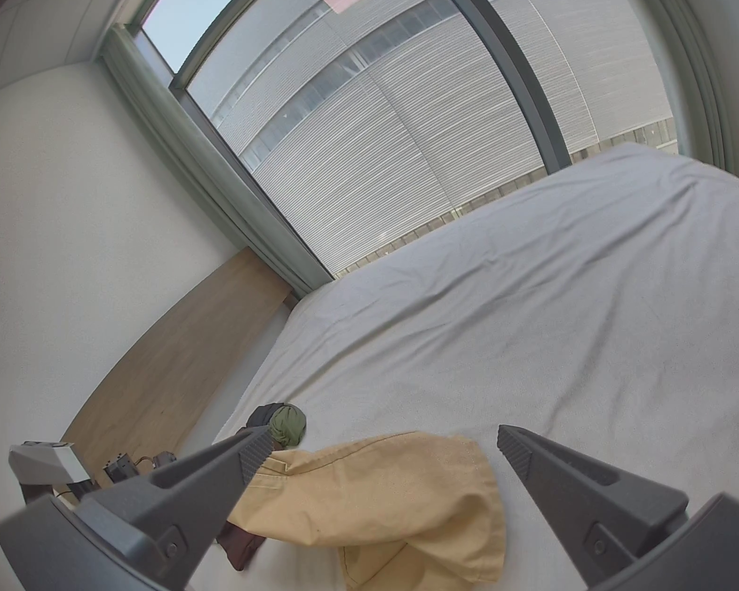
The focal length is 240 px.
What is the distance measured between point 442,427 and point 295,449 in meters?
0.382

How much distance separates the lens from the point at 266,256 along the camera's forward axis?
1.395 meters

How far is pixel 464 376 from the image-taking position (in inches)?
16.03

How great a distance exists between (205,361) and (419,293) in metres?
0.958

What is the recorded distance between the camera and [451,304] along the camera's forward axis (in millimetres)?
587

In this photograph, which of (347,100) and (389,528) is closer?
(389,528)

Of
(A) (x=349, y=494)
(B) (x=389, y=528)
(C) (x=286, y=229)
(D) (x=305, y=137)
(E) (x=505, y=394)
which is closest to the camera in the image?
(B) (x=389, y=528)

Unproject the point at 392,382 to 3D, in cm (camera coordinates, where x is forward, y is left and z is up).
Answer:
(51.1, -4.9, -18.9)

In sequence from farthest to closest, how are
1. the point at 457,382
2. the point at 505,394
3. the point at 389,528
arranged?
1. the point at 457,382
2. the point at 505,394
3. the point at 389,528

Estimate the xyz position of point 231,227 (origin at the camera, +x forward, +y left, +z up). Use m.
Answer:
(1.316, 0.820, 0.406)

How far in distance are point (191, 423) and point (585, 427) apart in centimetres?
118.6

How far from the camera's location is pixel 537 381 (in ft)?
1.010

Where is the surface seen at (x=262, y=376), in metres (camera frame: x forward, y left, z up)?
(0.970, 0.465, -0.345)

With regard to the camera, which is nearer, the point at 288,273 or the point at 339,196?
the point at 339,196

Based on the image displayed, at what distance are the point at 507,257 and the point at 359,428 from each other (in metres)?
0.557

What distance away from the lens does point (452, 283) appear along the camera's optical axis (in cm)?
66.0

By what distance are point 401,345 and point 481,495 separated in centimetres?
41.4

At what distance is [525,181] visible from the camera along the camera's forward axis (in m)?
1.005

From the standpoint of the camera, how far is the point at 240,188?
1.181 meters

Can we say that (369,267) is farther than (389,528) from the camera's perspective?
Yes

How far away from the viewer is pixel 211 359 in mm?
973

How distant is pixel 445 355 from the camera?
1.561 feet

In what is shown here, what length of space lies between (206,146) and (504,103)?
59.39 inches
